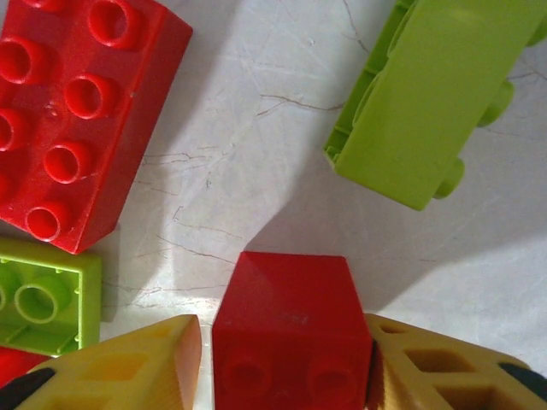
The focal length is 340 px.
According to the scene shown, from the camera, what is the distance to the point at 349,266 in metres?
0.10

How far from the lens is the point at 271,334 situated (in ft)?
0.21

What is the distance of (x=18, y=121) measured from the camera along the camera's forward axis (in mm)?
74

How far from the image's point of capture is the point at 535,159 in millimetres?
89

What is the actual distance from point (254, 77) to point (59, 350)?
98 millimetres

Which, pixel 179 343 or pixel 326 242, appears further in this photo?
pixel 326 242

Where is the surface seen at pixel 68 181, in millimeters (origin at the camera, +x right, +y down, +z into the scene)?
(-45, -6, 75)

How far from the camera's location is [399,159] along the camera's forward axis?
6.1 centimetres

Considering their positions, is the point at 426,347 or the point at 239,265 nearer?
the point at 426,347

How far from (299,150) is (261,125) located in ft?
0.04

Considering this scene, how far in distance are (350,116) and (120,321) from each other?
0.320 feet

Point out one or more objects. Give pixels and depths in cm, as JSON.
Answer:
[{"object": "longer red brick", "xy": [78, 120], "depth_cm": 7.4}, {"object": "lime brick", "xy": [427, 102], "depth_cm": 5.8}]

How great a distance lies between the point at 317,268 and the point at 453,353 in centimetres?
3.7

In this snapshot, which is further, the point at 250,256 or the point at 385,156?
the point at 250,256

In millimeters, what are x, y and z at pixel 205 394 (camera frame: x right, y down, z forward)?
(-23, 66, 118)

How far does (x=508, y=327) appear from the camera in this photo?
10.2cm

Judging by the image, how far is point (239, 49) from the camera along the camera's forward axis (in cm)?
8.7

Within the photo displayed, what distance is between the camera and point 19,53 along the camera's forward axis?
7.1 cm
